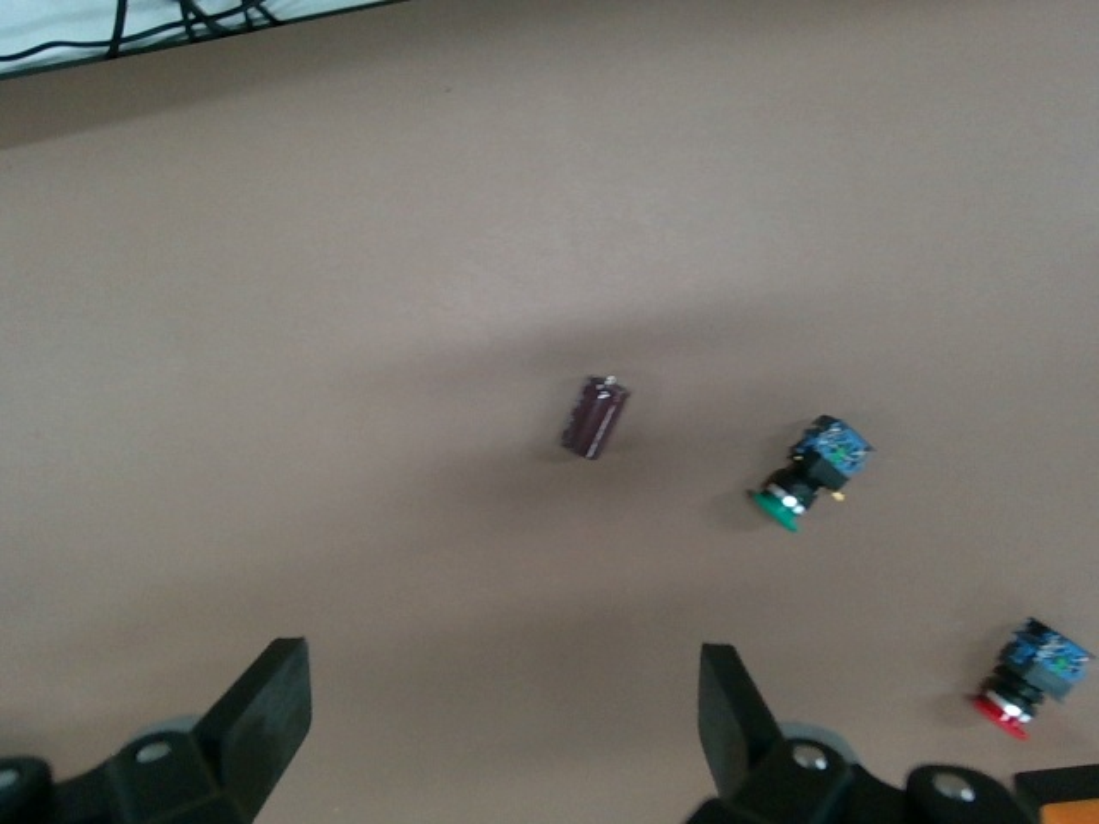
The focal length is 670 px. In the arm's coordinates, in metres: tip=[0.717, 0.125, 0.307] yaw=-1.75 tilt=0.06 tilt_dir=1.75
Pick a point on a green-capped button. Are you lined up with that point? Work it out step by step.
Green-capped button: pixel (807, 472)
Going straight down, the gripper lands at: (556, 440)
Gap right in the picture: about 0.169 m
Gap up in the picture: about -0.019 m
Picture right, in the arm's axes = (cos(yaw), sin(yaw)) = (cos(-1.75), sin(-1.75)) = (-0.178, -0.984)
Picture up, in the arm's axes = (-sin(yaw), cos(yaw)) = (0.984, -0.178)
Move = gap right * picture right + gap up * picture up = 0.169 * (-0.178, -0.984) + (-0.019) * (0.984, -0.178) = (-0.049, -0.163) m
Target = tip + move = (0.717, 0.125) + (-0.049, -0.163) = (0.668, -0.038) m
Distance to move = sqrt((-0.049)^2 + (-0.163)^2) = 0.170 m
Lined up (within 0.02 m)? 0.170 >= 0.02, so no
